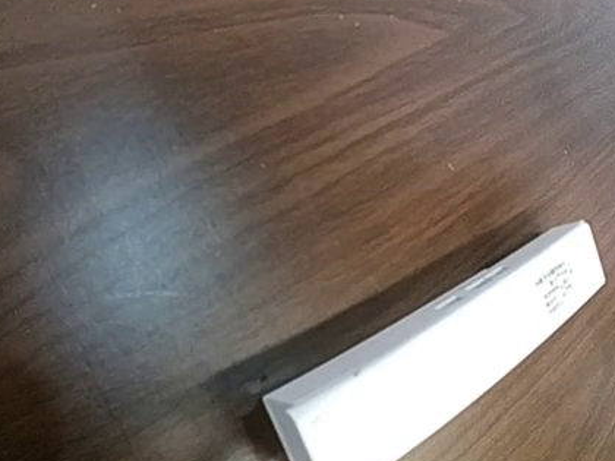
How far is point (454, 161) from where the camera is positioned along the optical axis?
18.8 cm

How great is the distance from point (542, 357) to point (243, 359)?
0.443 feet

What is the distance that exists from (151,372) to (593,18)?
368 mm

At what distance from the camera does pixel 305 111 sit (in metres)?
0.160

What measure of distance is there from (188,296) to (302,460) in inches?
2.08

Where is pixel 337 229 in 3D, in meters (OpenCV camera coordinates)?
(0.009, 0.000, 0.156)

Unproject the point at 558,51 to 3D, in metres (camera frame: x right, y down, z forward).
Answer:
(0.149, -0.108, 0.256)

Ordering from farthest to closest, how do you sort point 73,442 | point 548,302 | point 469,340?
1. point 548,302
2. point 469,340
3. point 73,442

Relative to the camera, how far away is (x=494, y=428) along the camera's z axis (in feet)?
0.563

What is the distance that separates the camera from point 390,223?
6.54 inches

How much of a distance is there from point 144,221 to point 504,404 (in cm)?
14.9

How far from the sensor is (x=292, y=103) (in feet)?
0.518

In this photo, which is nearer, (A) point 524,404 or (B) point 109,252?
(B) point 109,252

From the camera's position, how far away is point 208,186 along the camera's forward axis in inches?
5.45

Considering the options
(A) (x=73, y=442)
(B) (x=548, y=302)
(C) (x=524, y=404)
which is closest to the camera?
(A) (x=73, y=442)

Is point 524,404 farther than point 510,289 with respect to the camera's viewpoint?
Yes

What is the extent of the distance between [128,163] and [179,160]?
1.5 centimetres

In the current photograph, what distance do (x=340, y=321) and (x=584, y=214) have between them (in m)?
0.161

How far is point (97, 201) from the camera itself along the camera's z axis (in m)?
0.123

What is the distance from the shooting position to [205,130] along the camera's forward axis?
0.142 meters

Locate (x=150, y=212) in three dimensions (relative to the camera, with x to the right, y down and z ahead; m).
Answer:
(-0.042, -0.005, 0.129)

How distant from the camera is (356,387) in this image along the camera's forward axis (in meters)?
0.119
